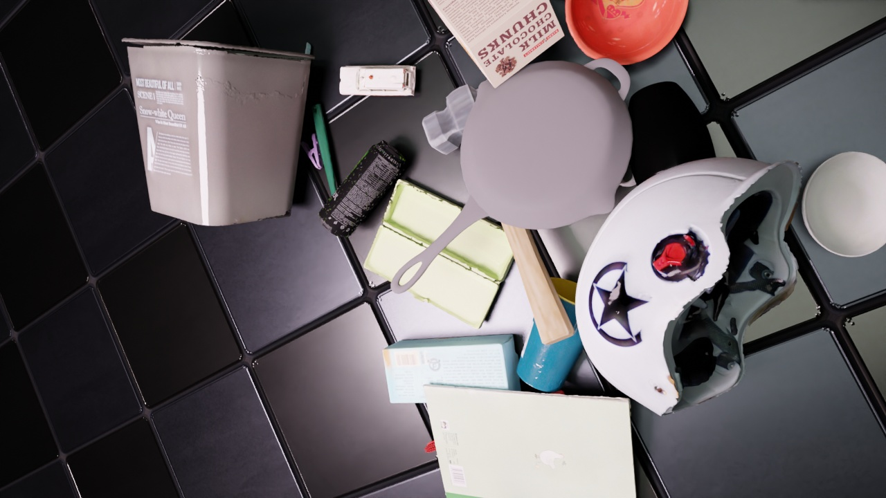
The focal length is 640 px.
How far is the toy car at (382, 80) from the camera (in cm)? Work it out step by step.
Opposite edges: (340, 80), (415, 80)
True span across the line of sight ≈ 10.0 cm
Apparent span = 415 − 340 = 75 px
Distance = focal length × true span ÷ apparent span = 640 × 10.0 ÷ 75 = 85.3 cm
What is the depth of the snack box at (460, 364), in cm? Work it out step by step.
Opposite edges: (385, 374), (517, 361)
True span across the line of sight ≈ 17.3 cm
Apparent span = √((517 − 385)² + (374 − 361)²) = 133 px
Distance = focal length × true span ÷ apparent span = 640 × 17.3 ÷ 133 = 83.2 cm
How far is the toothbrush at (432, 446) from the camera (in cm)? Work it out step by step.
Opposite edges: (425, 450), (561, 390)
True span across the line of sight ≈ 19.4 cm
Apparent span = √((561 − 425)² + (450 − 390)²) = 149 px
Distance = focal length × true span ÷ apparent span = 640 × 19.4 ÷ 149 = 83.3 cm
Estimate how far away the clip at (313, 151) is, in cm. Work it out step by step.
Opposite edges: (313, 133), (320, 170)
True span across the line of sight ≈ 5.4 cm
Apparent span = √((320 − 313)² + (170 − 133)²) = 38 px
Distance = focal length × true span ÷ apparent span = 640 × 5.4 ÷ 38 = 90.9 cm
